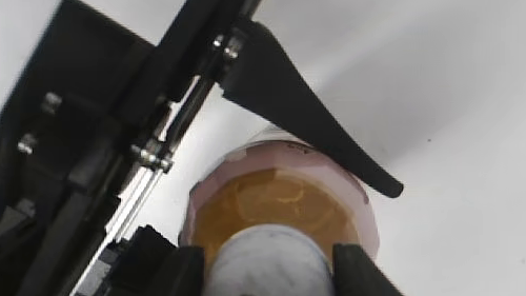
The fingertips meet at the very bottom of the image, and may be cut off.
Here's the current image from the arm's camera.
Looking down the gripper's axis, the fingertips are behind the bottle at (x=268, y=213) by 0.030 m.
